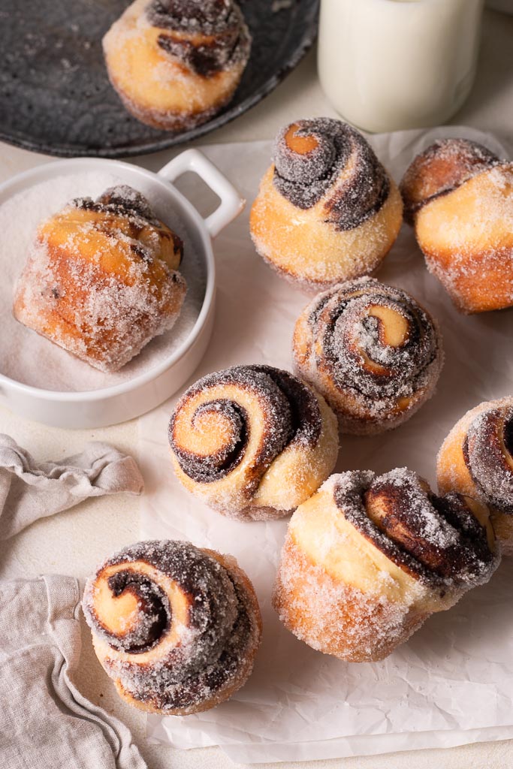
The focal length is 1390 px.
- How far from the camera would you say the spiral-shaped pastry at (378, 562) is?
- 45.9 centimeters
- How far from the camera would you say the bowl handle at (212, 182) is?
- 55.5 centimeters
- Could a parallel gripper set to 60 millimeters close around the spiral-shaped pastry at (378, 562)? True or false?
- false
